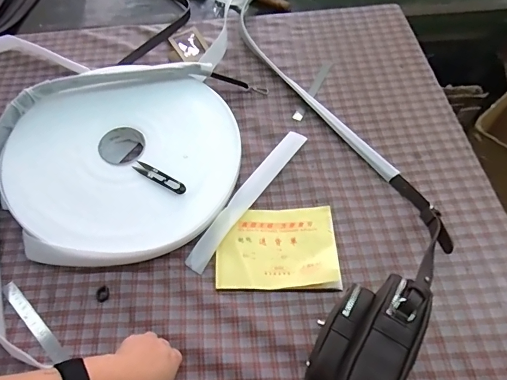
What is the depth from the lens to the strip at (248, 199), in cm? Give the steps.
Opposite edges: (297, 132), (190, 269)
Physical span across the view ≈ 27.8 cm
Span in the image = √((297 - 190)² + (269 - 132)²) = 174 px
Focal length ≈ 400 px
Depth = focal length · physical span / span in the image = 400 · 27.8 / 174 = 63.9 cm
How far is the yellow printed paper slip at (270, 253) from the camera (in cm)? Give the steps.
Opposite edges: (215, 254), (337, 251)
Physical span across the view ≈ 18.1 cm
Span in the image = √((337 - 215)² + (254 - 251)²) = 122 px
Depth = focal length · physical span / span in the image = 400 · 18.1 / 122 = 59.3 cm
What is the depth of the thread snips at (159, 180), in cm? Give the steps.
Opposite edges: (133, 164), (185, 193)
Physical span across the view ≈ 9.4 cm
Span in the image = √((185 - 133)² + (193 - 164)²) = 60 px
Depth = focal length · physical span / span in the image = 400 · 9.4 / 60 = 62.7 cm
